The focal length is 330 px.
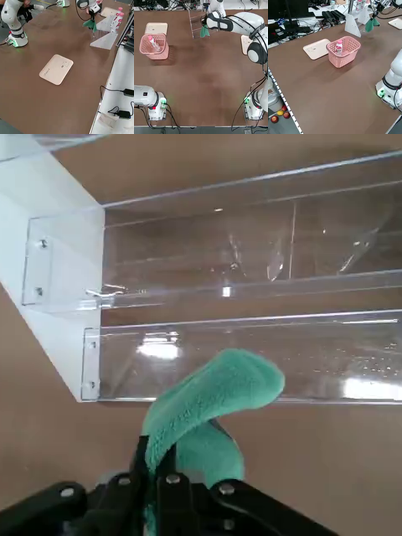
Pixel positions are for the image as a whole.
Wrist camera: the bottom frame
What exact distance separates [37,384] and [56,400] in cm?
3.4

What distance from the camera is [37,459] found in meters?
0.365

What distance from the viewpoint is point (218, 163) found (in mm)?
371

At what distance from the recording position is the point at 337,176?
34.0 cm

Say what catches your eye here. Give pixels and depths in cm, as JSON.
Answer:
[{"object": "cloth", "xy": [209, 402], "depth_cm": 14.7}]

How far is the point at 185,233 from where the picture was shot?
0.369m

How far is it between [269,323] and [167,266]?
0.131 m

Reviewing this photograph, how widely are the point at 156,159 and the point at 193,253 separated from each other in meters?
0.134

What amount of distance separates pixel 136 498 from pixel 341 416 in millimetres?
251

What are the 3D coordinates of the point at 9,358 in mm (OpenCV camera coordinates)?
(-247, 30, 397)

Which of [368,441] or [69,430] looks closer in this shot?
[368,441]

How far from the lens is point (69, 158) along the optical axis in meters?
0.423

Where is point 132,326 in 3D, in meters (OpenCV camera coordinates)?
(-0.078, -0.010, 0.365)

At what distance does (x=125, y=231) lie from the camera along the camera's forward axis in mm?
388

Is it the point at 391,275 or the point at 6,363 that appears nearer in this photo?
the point at 391,275

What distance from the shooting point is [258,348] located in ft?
1.081

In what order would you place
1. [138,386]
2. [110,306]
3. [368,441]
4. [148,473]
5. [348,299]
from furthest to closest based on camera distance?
[110,306]
[138,386]
[348,299]
[368,441]
[148,473]

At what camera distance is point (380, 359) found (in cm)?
30.4
